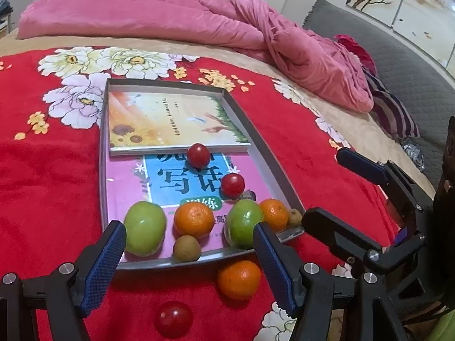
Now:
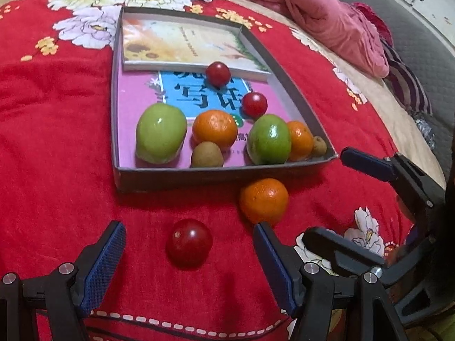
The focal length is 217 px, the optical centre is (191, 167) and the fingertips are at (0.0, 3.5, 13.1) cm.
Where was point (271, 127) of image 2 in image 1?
[245, 215]
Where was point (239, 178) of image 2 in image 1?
[217, 262]
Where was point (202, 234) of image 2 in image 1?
[184, 312]
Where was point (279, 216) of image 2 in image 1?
[251, 293]
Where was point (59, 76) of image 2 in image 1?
[52, 160]
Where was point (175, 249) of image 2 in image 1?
[161, 324]
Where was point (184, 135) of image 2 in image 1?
[165, 230]
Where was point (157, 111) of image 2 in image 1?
[140, 211]
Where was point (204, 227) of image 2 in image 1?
[186, 307]
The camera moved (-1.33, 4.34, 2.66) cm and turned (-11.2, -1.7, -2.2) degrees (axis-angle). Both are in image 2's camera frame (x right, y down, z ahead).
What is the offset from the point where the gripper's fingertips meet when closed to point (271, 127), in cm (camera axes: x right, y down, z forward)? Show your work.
Same point in image 1: (245, 215)
Lens distortion: too large to triangulate
Estimated depth ≈ 17.5 cm
Right of the camera ≈ 6.9 cm
Down from the camera ≈ -3.4 cm
From the fingertips = (right, down, depth) - fingertips = (6.9, -3.4, 17.5) - (0.0, 3.5, 13.1) = (6.9, -6.9, 4.4) cm
Is that point where the fingertips would close? no
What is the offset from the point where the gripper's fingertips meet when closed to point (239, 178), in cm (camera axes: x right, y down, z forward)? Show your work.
Same point in image 1: (217, 262)
Lens distortion: too large to triangulate
Estimated depth ≈ 17.4 cm
Right of the camera = (x - centre x) × depth / focal length = (239 - 191) × 17.4 / 217 = 3.8 cm
Down from the camera = (y - centre y) × depth / focal length = (178 - 167) × 17.4 / 217 = 0.9 cm
From the fingertips = (right, down, depth) - fingertips = (3.8, 0.9, 17.4) - (0.0, 3.5, 13.1) = (3.8, -2.6, 4.3) cm
Is that point where the fingertips would close? no
